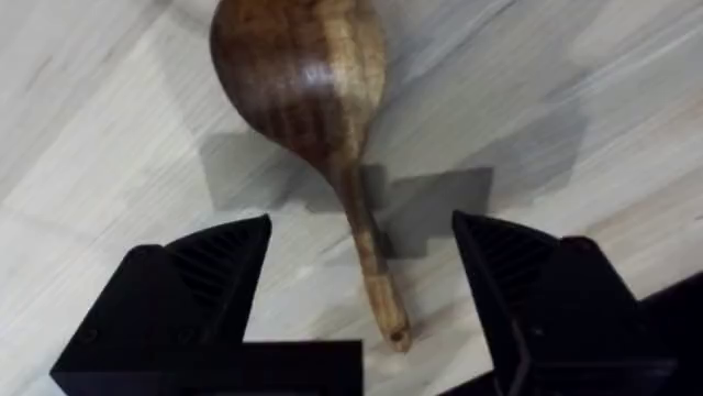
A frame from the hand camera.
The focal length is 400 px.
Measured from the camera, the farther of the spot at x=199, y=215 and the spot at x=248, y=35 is the spot at x=199, y=215.
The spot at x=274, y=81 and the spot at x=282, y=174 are 0.065 m apart.
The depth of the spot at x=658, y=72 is 0.186 m.
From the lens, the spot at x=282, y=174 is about 0.207 m away.
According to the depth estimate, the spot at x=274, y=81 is 0.151 m from the camera.
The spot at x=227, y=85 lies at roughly 0.155 m from the camera.
